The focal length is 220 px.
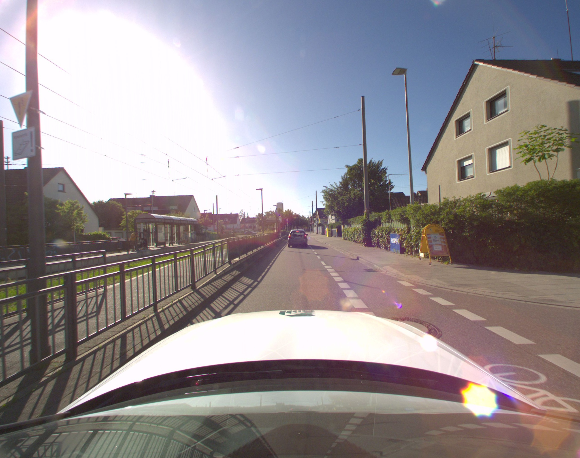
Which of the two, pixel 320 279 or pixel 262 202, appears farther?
pixel 262 202

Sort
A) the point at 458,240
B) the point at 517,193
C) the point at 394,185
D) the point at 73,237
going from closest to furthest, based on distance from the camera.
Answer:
the point at 517,193 → the point at 458,240 → the point at 73,237 → the point at 394,185

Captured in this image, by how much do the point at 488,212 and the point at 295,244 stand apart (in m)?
12.3

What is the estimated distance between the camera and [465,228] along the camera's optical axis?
7610 millimetres

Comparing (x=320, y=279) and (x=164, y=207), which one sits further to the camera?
(x=164, y=207)

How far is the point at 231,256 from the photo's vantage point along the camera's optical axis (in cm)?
842

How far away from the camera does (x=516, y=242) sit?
6702 millimetres

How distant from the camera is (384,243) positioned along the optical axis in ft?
42.6

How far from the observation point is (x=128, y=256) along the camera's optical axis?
14245 mm

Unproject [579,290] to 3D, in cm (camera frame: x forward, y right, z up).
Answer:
(481, 632, -137)

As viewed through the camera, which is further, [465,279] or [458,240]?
[458,240]

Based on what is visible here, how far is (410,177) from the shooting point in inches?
397

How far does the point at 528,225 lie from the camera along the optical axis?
6549mm

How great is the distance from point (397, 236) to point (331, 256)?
3.60 meters

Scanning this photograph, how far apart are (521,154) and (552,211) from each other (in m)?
3.19

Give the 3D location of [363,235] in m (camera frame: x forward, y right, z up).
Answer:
(15.52, 4.97, -0.55)

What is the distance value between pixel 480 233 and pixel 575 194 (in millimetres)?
2244

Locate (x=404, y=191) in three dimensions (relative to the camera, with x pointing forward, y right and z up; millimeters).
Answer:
(67553, 34258, 11070)

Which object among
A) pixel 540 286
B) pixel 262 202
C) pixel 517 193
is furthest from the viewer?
pixel 262 202

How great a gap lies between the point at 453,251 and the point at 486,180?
723cm

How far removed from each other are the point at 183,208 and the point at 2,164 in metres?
39.2

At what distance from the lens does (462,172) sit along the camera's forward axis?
13963 millimetres

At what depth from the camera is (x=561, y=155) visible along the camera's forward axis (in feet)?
29.3
